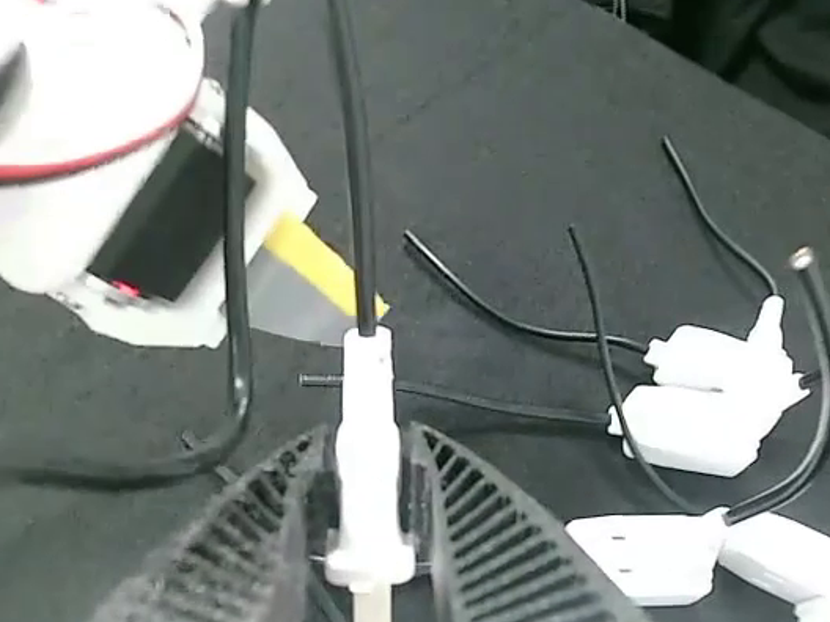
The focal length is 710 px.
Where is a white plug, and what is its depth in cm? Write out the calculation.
Pixel: (661, 559)
Edges: (646, 515), (651, 604)
Apparent span = sqrt((651 - 646)^2 + (604 - 515)^2) = 89 px
True span: about 3.3 cm
Distance from the camera = focal length * true span / apparent span = 710 * 3.3 / 89 = 26.3 cm
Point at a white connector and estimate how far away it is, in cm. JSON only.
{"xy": [370, 559], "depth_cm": 12.5}
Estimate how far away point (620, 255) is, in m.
0.347
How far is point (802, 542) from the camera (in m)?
0.259
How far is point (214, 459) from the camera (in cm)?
28.0
